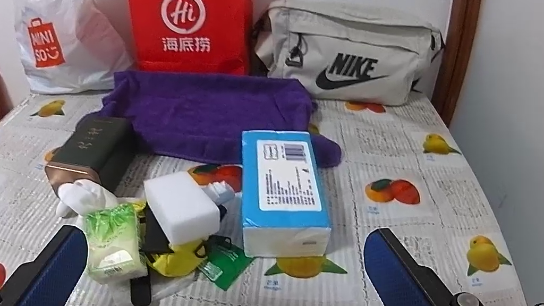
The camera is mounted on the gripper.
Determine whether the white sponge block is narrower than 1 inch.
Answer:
no
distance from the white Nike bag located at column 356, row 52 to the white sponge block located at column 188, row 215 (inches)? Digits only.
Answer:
17.4
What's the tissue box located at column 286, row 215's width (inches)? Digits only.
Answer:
3.4
